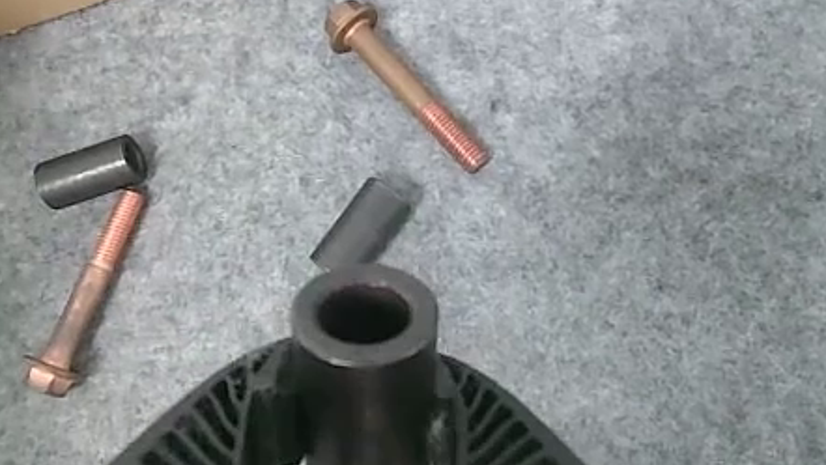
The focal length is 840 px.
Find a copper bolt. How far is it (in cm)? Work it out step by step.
Position in the image: (49, 374)
Edge pixels: (43, 392), (121, 190)
Span in pixels = √((121 − 43)² + (392 − 190)²) = 217 px
Physical span ≈ 7.3 cm
Distance from the camera = focal length × physical span / span in pixels = 840 × 7.3 / 217 = 28.3 cm
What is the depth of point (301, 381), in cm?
11.8
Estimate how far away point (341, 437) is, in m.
0.120
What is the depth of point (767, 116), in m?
0.275
